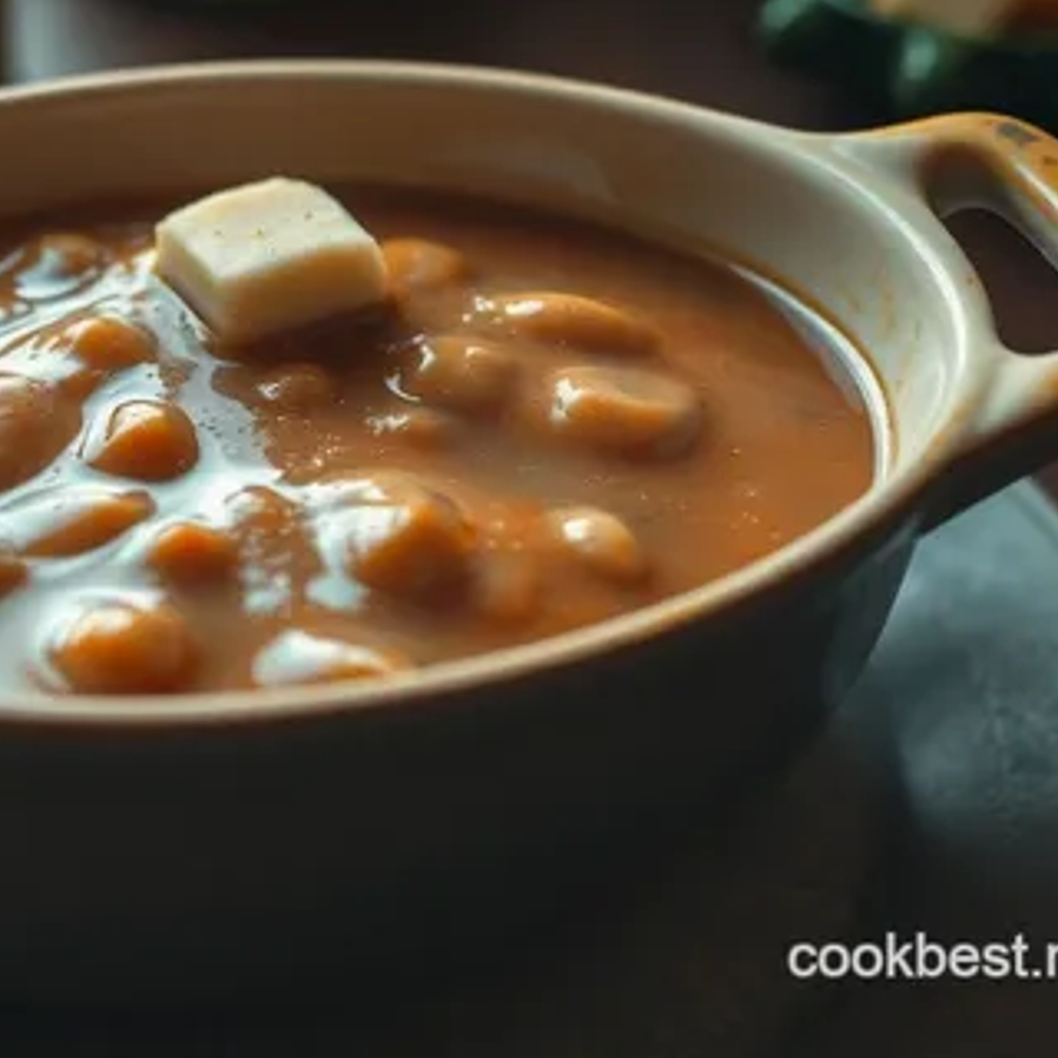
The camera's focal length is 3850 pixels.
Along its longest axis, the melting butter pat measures 27mm.
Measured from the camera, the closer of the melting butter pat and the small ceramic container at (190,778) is the small ceramic container.
